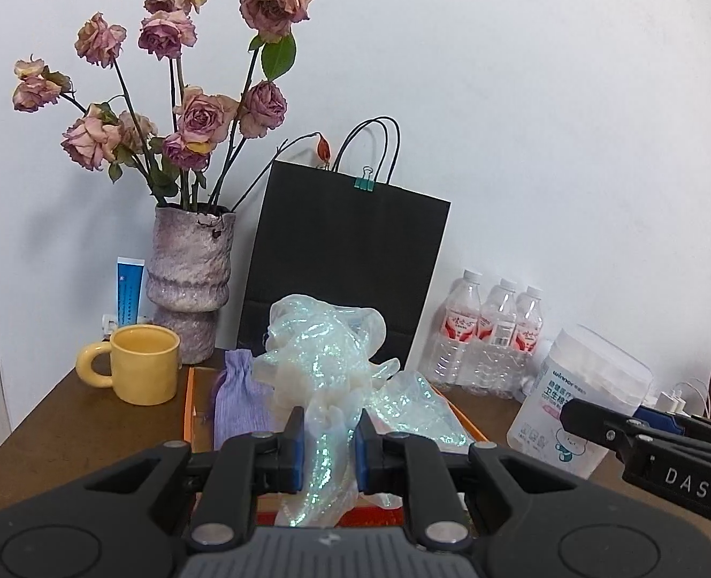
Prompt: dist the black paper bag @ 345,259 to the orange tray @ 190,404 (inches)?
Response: ~11.3 in.

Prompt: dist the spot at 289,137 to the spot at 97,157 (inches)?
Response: ~12.7 in.

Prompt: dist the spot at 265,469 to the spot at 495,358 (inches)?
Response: ~27.5 in.

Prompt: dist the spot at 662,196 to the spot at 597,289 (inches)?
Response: ~12.0 in.

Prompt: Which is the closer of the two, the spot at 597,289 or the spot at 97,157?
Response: The spot at 97,157.

